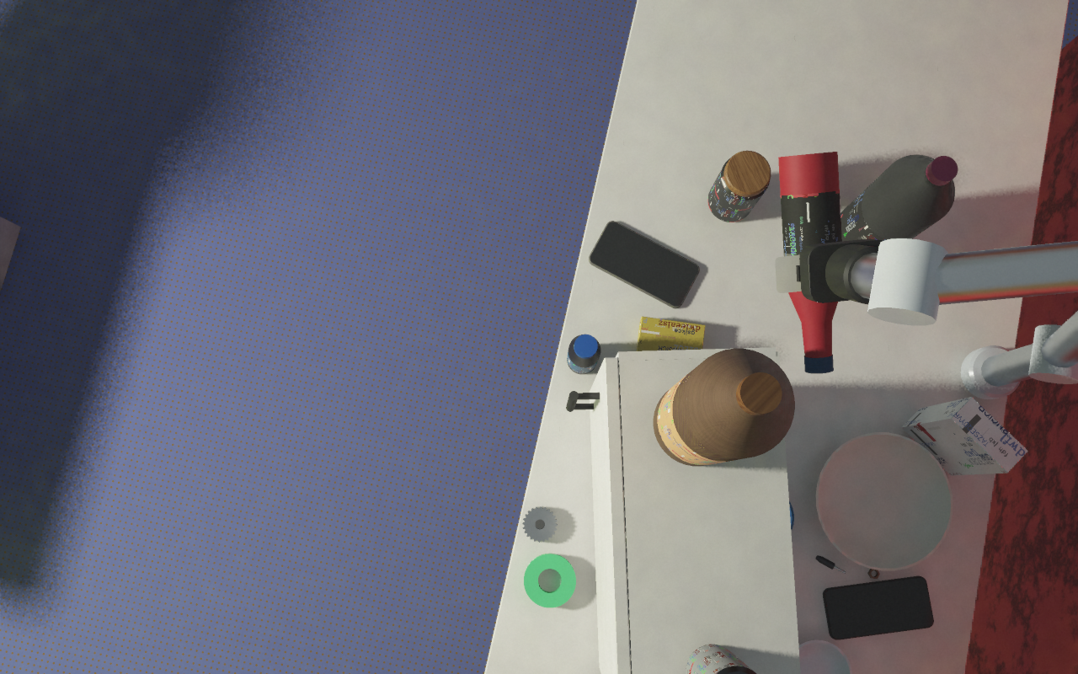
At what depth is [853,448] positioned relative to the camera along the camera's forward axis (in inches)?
53.13

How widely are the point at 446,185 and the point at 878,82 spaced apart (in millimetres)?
1157

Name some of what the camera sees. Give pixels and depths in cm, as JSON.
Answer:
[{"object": "bottle", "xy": [804, 227], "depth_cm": 102.2}]

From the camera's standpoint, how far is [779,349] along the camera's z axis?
54.94 inches

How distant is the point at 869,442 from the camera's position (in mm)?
1348

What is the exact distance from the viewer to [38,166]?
237.5 centimetres

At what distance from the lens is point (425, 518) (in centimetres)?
224.1

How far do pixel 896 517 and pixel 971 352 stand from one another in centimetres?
25.5

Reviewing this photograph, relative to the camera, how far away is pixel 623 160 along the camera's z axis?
1.440 metres

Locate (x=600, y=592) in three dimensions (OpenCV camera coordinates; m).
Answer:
(0.077, 0.318, 1.232)

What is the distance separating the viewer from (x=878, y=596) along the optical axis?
4.377 feet

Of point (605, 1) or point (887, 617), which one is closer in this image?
point (887, 617)

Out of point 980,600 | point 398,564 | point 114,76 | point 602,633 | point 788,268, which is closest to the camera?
point 788,268

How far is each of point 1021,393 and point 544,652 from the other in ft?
2.939

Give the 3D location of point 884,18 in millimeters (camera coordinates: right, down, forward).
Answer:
(513, -473, 1472)

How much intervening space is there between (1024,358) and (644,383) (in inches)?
21.09

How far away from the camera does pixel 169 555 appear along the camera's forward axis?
223.1 cm

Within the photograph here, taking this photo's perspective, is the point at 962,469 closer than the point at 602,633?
No
